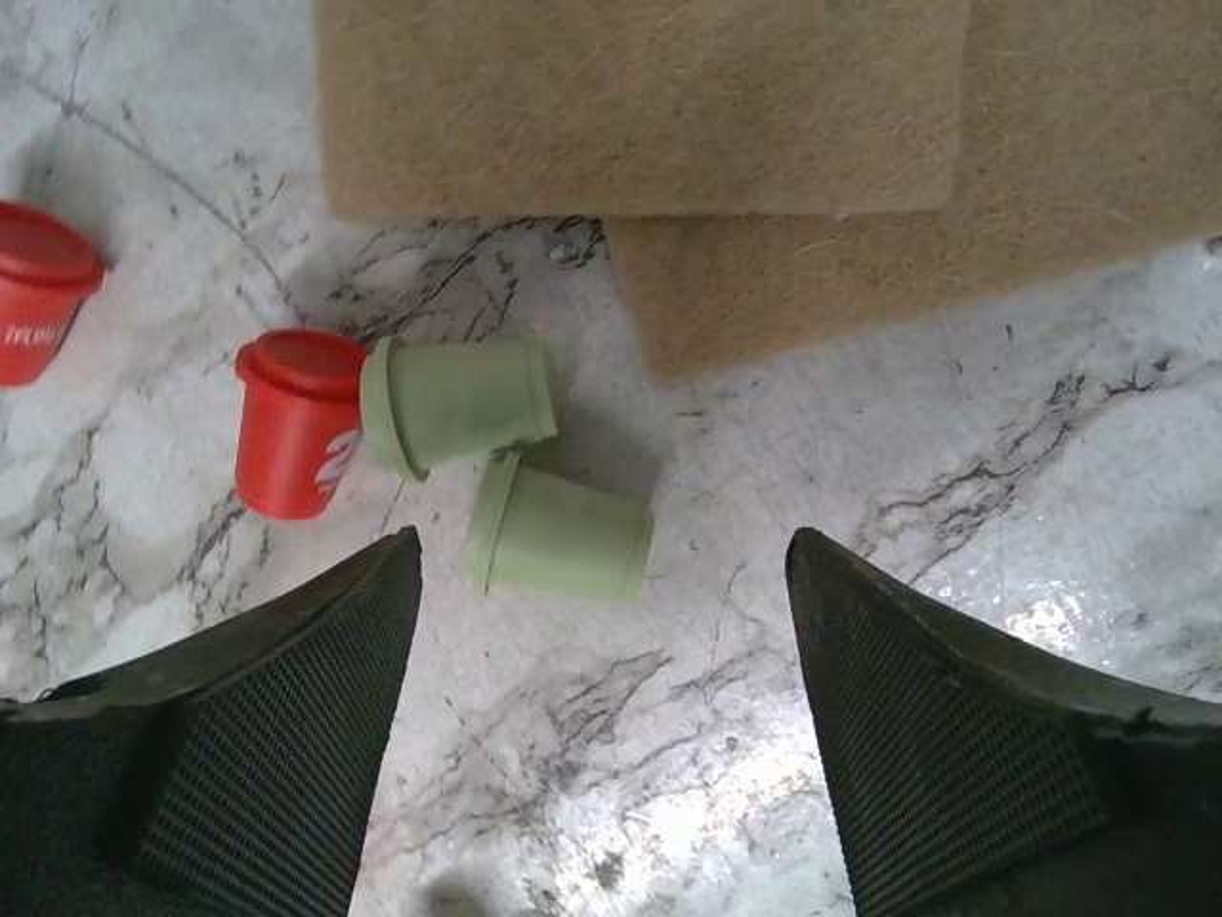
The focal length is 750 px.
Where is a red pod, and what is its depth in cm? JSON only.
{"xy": [298, 438], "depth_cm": 18.0}
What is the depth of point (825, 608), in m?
0.125
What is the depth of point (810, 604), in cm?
13.4
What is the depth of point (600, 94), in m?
0.170
